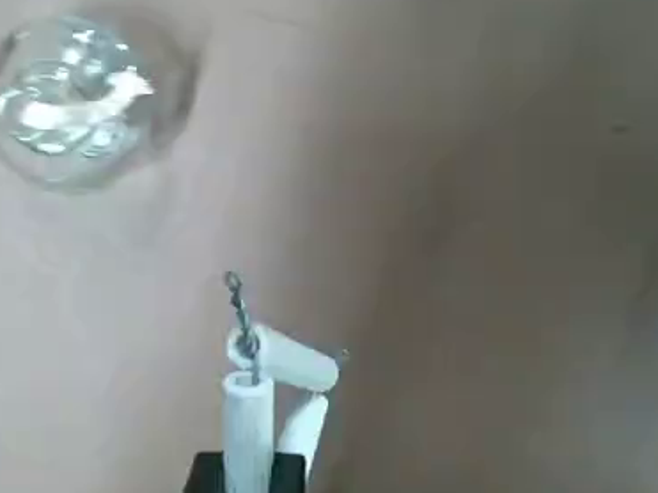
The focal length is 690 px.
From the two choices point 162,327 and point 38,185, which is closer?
point 38,185

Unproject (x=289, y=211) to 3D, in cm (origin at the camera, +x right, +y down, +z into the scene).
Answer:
(-2.1, -1.8, 37.1)

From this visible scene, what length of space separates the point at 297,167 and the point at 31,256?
153 mm

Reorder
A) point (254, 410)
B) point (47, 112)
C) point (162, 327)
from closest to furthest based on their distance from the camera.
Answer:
point (254, 410), point (47, 112), point (162, 327)

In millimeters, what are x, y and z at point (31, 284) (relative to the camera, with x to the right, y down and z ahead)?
(-165, 21, 370)

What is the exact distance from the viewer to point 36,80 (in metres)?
0.342

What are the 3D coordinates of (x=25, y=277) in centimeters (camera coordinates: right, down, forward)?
(-16.7, 1.7, 36.9)

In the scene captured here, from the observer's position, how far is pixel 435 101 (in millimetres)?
362

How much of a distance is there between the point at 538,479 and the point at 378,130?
235 millimetres

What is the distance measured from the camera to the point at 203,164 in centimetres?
36.1

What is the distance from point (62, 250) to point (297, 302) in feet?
0.430

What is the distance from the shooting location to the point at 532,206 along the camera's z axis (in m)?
0.380

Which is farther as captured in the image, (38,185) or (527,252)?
(527,252)

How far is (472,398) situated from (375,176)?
144mm

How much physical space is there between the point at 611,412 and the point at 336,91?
24.9 centimetres

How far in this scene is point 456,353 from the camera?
39.8 centimetres

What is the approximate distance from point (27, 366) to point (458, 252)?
252mm

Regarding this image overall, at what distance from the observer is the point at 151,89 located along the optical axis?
0.350 meters

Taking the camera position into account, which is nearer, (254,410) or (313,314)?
(254,410)

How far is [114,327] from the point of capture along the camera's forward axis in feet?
1.245

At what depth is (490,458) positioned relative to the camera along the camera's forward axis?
0.416m

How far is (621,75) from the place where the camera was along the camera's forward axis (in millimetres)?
366

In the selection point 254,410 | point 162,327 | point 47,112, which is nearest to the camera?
point 254,410
